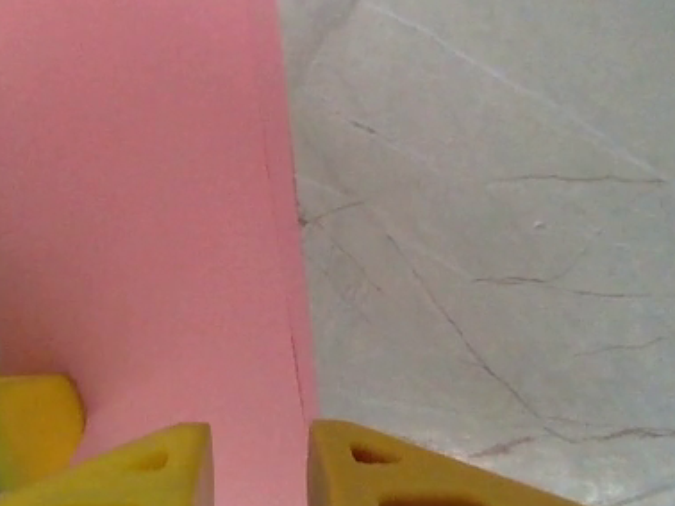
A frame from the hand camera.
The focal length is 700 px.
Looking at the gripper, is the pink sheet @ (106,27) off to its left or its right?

left

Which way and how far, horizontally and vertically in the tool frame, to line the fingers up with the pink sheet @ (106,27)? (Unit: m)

left: 0.034 m, up: 0.036 m

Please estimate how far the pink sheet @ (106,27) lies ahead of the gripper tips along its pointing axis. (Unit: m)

0.091 m

